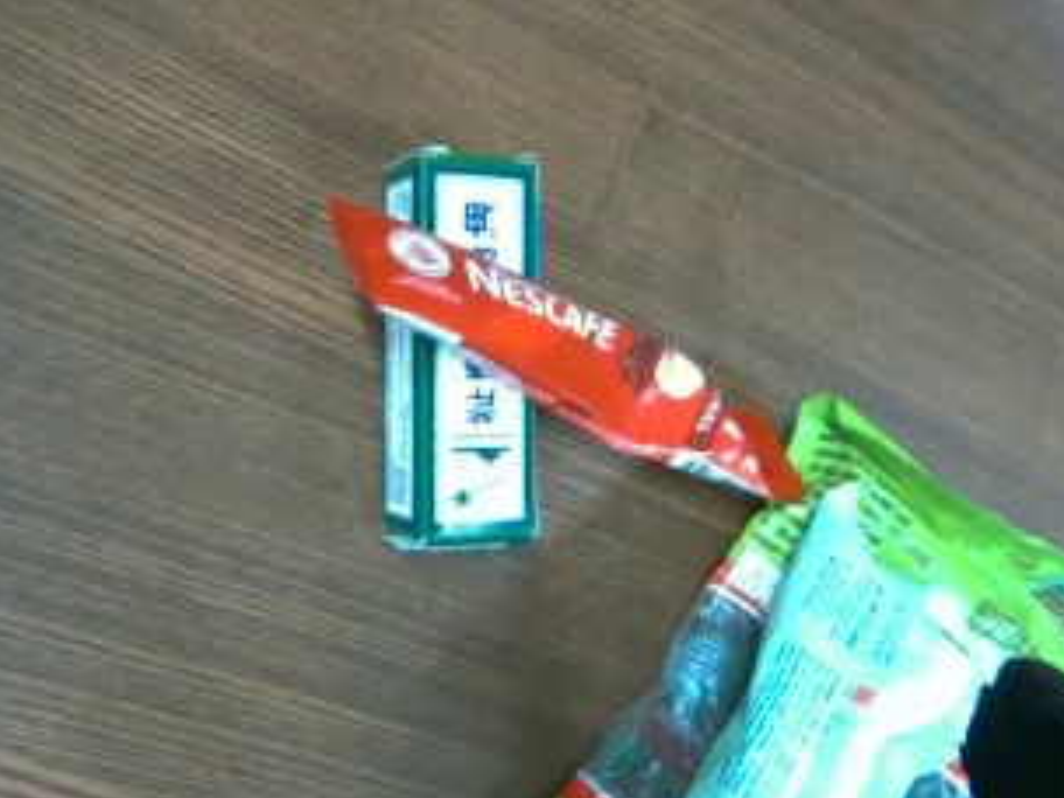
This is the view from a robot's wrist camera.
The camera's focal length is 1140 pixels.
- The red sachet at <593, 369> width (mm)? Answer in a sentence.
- For the red sachet at <593, 369>, the width is 25 millimetres.
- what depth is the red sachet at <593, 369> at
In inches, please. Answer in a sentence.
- Measured from the camera, the red sachet at <593, 369> is 11.1 inches away.
